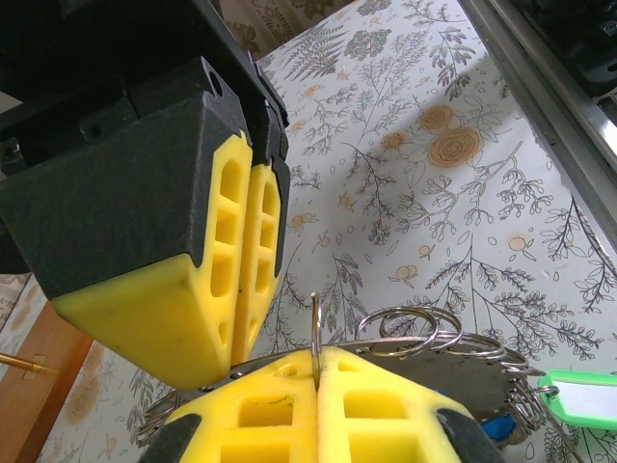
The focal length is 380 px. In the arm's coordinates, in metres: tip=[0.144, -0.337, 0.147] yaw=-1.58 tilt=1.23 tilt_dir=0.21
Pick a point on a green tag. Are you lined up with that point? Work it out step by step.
Green tag: at (585, 400)
Spot straight below the gripper: (463, 454)
Gap right in the picture: about 0.056 m
Gap up in the picture: about 0.009 m
Picture right, in the arm's axes = (cos(yaw), sin(yaw)) = (cos(-1.58), sin(-1.58)) = (-0.009, -1.000)
Picture up, in the arm's axes = (-sin(yaw), cos(yaw)) = (1.000, -0.009)
Move = gap right * picture right + gap up * picture up = 0.056 * (-0.009, -1.000) + 0.009 * (1.000, -0.009) = (0.008, -0.056) m
New position = tip + move = (0.144, -0.337) + (0.008, -0.056) = (0.152, -0.393) m
Distance to move = sqrt(0.008^2 + (-0.056)^2) = 0.057 m
Lined up (within 0.02 m)? 0.057 >= 0.02, so no
